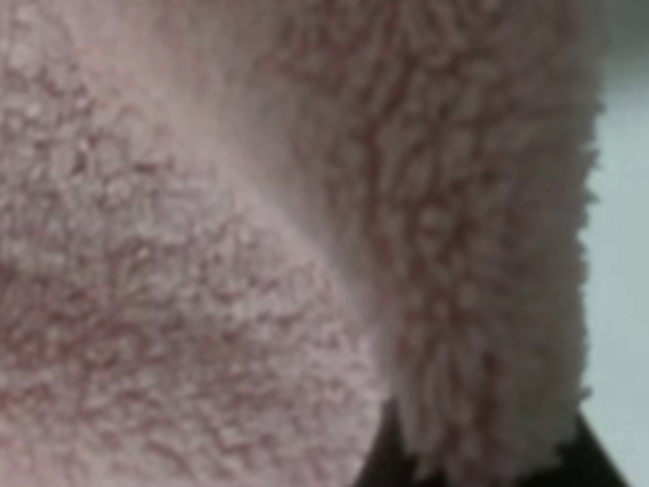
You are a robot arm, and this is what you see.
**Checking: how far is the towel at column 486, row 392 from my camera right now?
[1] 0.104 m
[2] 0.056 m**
1

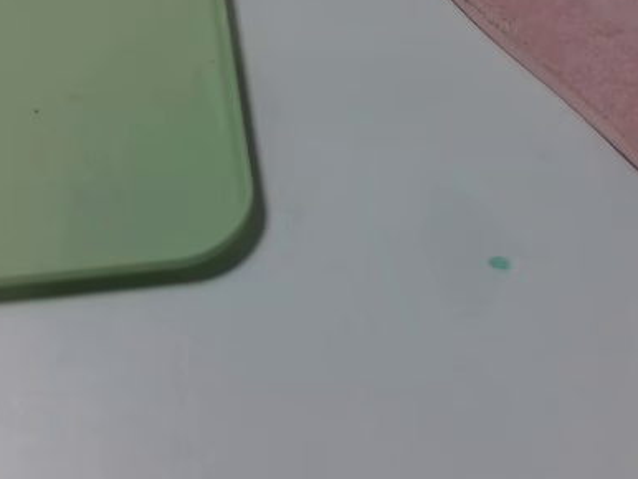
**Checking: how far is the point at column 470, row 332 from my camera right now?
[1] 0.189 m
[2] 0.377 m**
2

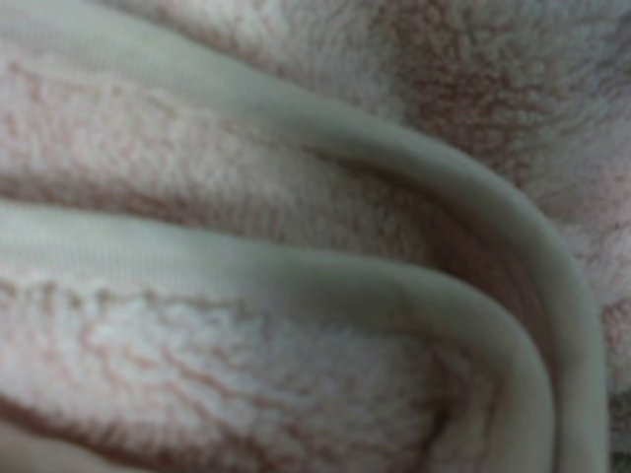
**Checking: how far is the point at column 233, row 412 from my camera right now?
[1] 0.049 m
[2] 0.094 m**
2

